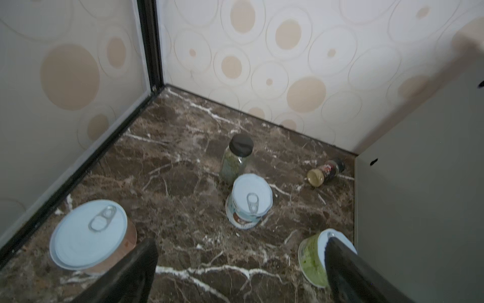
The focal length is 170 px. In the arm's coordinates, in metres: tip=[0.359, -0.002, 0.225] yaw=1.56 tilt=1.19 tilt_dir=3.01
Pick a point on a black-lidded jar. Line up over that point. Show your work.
Black-lidded jar: pixel (237, 157)
Where the gripper would land: (198, 286)
Offset right in the image: about 0.035 m
Offset up in the image: about 0.165 m
Image right, in the arm's axes = (cos(yaw), sin(yaw)) = (cos(1.56), sin(1.56)) = (0.011, 1.000)
Image up, in the arm's axes = (-sin(yaw), cos(yaw)) = (-1.000, 0.011)
Move = offset right * image right + offset up * image up = 0.035 * (0.011, 1.000) + 0.165 * (-1.000, 0.011) = (-0.165, 0.037) m
New position = tip + move = (0.359, -0.002) + (-0.165, 0.037) = (0.194, 0.035) m
Length of the move = sqrt((-0.165)^2 + 0.037^2) = 0.169 m
Lined up before moving (within 0.02 m)? 0.169 >= 0.02, so no
